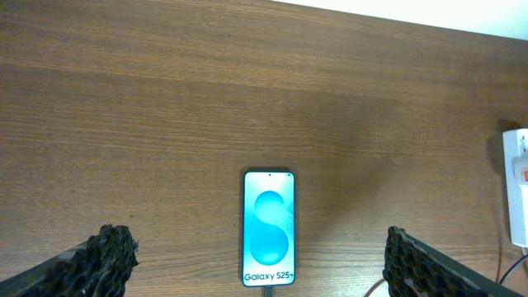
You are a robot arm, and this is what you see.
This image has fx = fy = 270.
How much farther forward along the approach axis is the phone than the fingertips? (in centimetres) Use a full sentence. Counting only the direction the gripper points, the phone is ahead of the jaw tips by 21.1 centimetres.
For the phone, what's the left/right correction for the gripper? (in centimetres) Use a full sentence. The off-center distance of the phone from the gripper centerline is 0.6 centimetres right.
